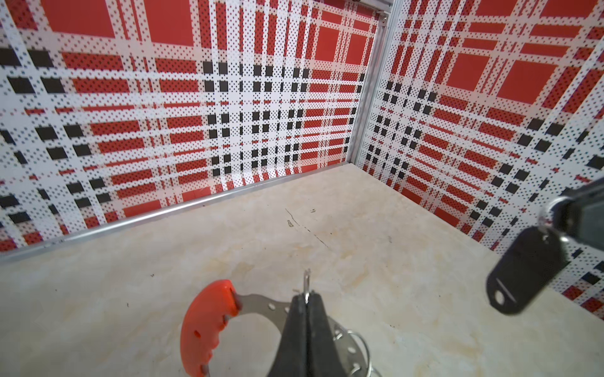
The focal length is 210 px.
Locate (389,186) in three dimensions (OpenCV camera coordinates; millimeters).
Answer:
(296, -1, 762)

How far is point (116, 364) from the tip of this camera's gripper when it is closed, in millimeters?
318

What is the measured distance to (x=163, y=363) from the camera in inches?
10.31

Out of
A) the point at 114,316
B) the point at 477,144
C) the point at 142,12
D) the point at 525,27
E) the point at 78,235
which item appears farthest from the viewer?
the point at 477,144

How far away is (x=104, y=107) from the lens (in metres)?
0.366

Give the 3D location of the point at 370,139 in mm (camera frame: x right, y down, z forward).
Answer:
(234, -161, 779)

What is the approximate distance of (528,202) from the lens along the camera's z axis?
1.596 ft

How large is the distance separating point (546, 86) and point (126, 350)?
82.2cm

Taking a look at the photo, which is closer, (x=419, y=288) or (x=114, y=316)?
(x=114, y=316)

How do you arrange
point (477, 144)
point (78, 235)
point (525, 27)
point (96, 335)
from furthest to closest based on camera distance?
point (477, 144), point (525, 27), point (78, 235), point (96, 335)

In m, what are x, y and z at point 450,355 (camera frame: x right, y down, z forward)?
(0.213, 0.234, 0.313)

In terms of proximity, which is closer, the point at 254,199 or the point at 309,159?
the point at 254,199

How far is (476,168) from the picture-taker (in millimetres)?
550

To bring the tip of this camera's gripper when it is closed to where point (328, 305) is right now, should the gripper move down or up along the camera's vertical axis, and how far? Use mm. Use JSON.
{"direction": "down", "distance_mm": 132}

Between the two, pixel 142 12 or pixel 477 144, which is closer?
pixel 142 12

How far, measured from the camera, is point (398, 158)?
0.711 metres

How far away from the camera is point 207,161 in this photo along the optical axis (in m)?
0.531

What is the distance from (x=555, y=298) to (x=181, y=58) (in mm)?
849

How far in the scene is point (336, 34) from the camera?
562mm

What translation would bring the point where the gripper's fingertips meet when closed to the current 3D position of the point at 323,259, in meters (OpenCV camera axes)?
(0.034, 0.084, 0.328)

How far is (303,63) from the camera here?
551 millimetres

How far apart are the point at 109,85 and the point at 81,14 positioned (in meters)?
0.089

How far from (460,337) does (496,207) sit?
0.355m

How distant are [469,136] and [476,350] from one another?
0.449 meters

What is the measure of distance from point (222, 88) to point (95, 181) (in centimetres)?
30.1

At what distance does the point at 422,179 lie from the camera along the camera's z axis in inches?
26.14

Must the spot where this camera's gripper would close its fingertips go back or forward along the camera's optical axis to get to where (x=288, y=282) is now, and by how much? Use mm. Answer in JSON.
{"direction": "forward", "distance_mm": 278}
